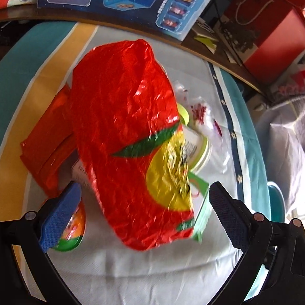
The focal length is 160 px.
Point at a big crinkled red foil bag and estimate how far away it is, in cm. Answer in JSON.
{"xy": [122, 132], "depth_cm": 10.8}
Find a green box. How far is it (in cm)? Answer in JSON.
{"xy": [200, 207], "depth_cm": 16.3}
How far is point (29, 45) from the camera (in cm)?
21.3
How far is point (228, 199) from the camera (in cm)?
7.7
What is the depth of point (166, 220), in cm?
12.3
